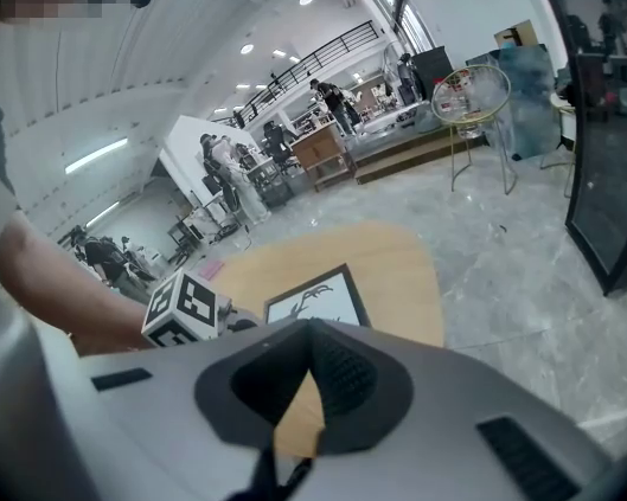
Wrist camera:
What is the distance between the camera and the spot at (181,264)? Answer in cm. ~392.9cm
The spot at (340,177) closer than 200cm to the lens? no
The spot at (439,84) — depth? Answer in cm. ~125.6cm
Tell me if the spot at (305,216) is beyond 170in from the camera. no
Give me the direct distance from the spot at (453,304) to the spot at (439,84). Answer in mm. ~2321mm
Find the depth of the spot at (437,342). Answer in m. ~0.181m
